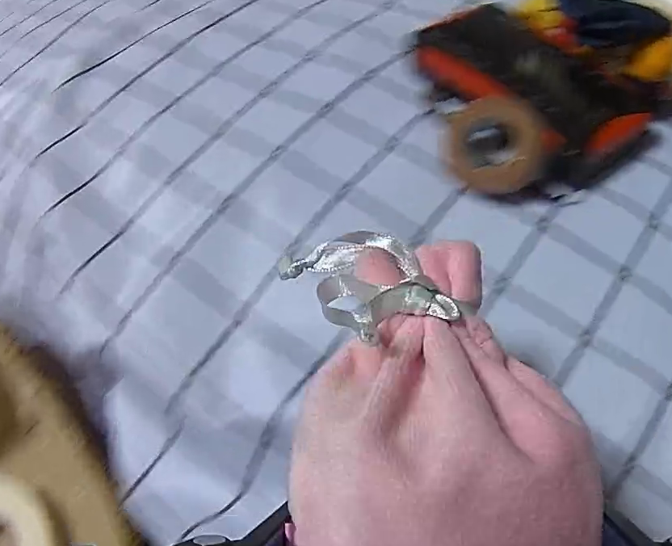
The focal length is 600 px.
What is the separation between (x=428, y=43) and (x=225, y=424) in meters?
0.20

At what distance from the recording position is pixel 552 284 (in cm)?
23.3

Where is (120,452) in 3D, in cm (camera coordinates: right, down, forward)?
(-10.2, 7.8, 25.7)

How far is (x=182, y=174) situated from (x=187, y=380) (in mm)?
104

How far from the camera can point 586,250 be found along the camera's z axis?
9.39 inches

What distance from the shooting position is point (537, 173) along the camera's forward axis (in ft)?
0.80

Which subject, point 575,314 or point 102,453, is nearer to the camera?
point 575,314

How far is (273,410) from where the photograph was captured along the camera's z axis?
0.745 feet

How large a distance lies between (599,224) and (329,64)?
6.64 inches

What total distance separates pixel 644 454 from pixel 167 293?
205mm

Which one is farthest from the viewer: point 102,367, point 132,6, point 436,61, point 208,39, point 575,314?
point 132,6

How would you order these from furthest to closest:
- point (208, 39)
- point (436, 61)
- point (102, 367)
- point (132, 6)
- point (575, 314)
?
point (132, 6) → point (208, 39) → point (436, 61) → point (102, 367) → point (575, 314)

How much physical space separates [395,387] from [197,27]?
313 mm

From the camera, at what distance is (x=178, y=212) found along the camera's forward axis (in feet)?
0.90

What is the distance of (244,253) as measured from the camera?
259 mm

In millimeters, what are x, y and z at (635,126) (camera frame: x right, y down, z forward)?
(133, -72, 248)

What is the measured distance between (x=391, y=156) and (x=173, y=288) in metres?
0.11

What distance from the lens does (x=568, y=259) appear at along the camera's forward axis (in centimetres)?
23.7

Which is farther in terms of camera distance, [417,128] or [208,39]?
[208,39]

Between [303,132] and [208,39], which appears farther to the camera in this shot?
[208,39]

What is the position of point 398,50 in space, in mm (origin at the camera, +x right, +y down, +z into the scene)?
(31, -126, 322)

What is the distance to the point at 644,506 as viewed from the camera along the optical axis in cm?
18.8

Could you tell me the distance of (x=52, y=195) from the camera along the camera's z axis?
0.944ft
